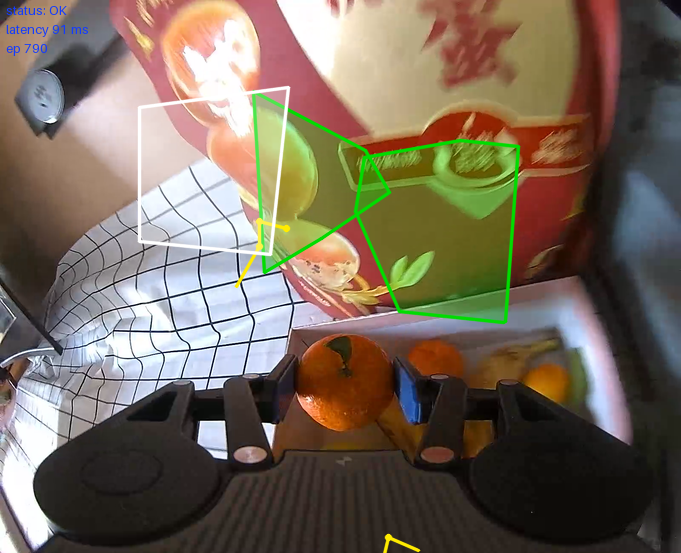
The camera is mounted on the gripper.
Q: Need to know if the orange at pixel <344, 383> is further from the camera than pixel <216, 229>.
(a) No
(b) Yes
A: (a) No
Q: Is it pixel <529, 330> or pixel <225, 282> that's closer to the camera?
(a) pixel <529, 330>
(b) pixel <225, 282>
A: (a) pixel <529, 330>
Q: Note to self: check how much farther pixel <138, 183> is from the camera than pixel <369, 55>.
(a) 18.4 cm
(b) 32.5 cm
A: (a) 18.4 cm
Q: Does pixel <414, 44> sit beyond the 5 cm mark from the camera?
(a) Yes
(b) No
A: (a) Yes
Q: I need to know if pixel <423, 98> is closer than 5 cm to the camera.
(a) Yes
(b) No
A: (b) No
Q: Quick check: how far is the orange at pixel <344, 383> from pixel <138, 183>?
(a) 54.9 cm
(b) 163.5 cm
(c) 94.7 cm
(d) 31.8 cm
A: (d) 31.8 cm
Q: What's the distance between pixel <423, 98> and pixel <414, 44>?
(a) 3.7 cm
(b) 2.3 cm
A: (b) 2.3 cm
